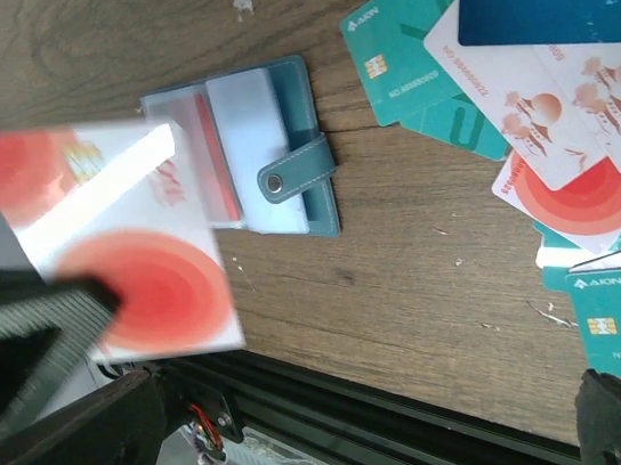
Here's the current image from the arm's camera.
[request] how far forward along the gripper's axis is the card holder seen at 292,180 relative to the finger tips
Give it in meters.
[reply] Approx. 0.159 m
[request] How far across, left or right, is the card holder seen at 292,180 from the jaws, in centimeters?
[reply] 4.2 cm to the left
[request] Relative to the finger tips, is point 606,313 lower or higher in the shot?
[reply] Higher
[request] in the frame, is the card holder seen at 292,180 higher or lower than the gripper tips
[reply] Higher
